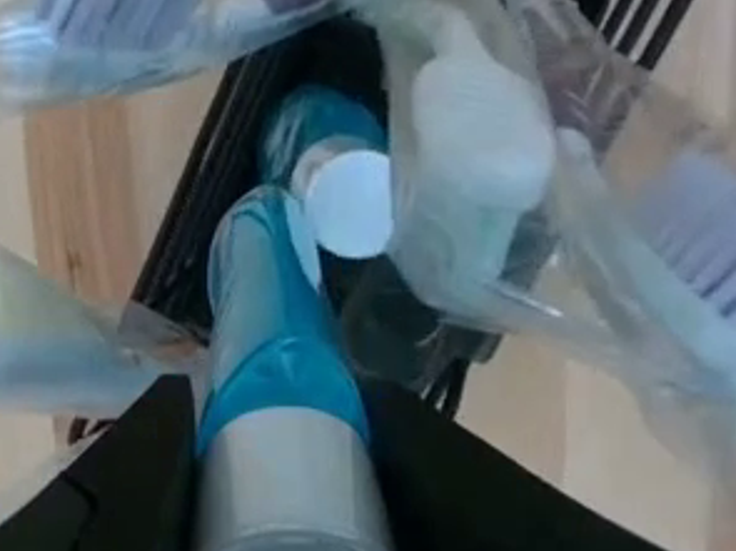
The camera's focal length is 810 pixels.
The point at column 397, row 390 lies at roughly 10.2 cm from the camera.
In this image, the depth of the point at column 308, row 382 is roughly 9.4 cm.
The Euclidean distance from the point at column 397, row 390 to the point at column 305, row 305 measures 2.0 cm.
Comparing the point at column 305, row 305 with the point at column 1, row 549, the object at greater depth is the point at column 305, row 305.
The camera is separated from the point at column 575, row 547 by 6.6 cm.
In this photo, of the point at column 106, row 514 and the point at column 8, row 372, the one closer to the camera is the point at column 106, row 514.
